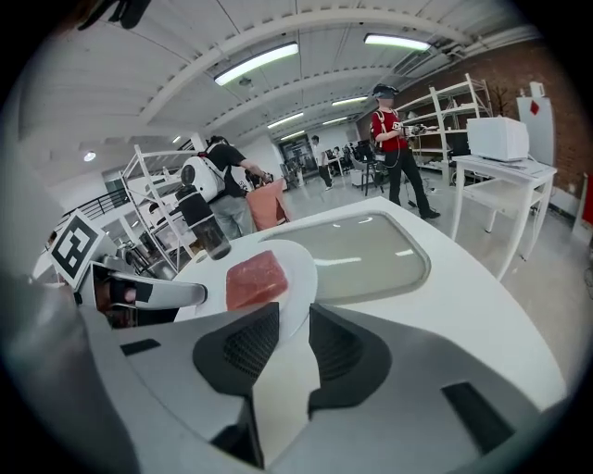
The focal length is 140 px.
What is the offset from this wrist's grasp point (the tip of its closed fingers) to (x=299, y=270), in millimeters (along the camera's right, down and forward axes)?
(10, -19, 25)

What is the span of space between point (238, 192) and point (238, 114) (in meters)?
2.899

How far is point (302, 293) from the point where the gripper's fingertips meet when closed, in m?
0.017

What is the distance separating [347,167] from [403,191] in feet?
11.305

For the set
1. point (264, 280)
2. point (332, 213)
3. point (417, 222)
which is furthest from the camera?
point (332, 213)

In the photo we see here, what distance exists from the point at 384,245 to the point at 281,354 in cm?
23.7

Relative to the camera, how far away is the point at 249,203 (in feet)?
4.988

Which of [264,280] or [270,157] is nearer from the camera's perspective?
[264,280]

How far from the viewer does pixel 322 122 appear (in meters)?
4.557

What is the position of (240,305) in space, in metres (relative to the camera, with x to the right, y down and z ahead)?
(-0.051, 0.064, 0.117)

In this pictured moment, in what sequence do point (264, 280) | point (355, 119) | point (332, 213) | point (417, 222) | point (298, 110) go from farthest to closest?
point (355, 119)
point (298, 110)
point (332, 213)
point (417, 222)
point (264, 280)

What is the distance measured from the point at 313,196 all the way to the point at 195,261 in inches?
135.97

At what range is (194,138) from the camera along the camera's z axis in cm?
242.6

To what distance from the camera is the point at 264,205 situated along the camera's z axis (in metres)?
1.570

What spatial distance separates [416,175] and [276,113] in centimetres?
443.8

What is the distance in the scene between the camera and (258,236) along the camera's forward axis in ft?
1.579

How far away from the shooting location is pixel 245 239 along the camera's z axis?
503 millimetres

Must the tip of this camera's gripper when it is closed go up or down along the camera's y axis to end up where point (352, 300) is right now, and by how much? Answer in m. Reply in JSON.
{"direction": "down", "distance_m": 0.034}

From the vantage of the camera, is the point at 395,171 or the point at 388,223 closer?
the point at 388,223

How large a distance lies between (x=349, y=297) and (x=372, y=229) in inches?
6.99

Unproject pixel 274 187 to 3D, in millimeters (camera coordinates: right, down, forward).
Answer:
(-253, -566, 1591)

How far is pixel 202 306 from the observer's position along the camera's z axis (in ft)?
0.456

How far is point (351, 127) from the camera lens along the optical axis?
461.0 cm

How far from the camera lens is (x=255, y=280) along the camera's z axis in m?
0.129

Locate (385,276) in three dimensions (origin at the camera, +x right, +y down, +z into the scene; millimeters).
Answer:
(130, 60, 179)

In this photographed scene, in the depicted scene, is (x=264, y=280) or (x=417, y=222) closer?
(x=264, y=280)

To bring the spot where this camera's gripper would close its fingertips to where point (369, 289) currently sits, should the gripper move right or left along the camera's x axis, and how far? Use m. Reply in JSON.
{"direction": "right", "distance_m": 0.108}
